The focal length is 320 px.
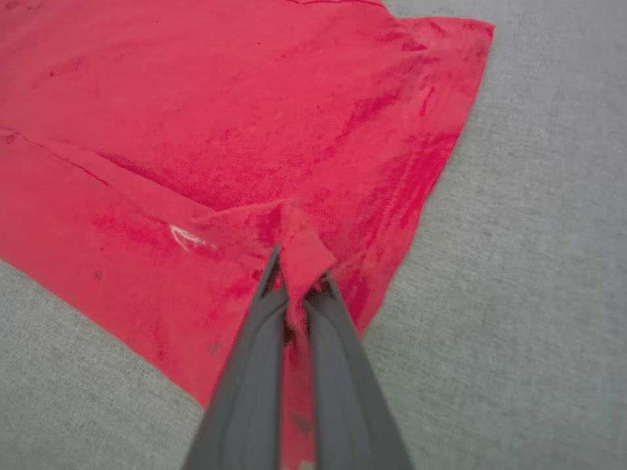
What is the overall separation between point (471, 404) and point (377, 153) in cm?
12.0

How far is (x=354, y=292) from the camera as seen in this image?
0.14 meters

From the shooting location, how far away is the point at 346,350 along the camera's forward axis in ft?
0.21

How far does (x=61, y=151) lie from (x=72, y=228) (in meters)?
0.05

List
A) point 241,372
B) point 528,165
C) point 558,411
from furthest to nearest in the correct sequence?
point 528,165 > point 558,411 > point 241,372

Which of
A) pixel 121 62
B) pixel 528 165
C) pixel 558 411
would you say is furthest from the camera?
pixel 121 62

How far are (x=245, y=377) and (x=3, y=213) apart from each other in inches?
7.98

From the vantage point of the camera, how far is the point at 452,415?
13.1cm

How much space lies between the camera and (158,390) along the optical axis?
5.44 inches

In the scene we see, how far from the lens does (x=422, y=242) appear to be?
15.3 centimetres

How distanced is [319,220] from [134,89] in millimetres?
150

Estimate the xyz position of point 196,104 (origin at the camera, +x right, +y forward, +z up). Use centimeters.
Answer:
(-7.0, 18.4, 7.9)

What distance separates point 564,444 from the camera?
12.6cm

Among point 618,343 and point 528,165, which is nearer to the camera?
point 618,343

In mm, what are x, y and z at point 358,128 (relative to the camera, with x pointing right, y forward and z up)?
(24, 174, 58)

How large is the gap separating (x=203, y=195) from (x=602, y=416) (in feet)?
0.66

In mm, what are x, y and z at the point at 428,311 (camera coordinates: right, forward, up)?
(50, 143, -33)

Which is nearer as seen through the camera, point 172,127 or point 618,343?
point 618,343

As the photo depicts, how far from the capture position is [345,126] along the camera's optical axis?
173 millimetres

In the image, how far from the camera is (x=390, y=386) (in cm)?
13.4

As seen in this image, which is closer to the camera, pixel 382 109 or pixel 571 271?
pixel 571 271

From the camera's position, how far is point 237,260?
146mm

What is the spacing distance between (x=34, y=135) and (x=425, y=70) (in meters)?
0.24
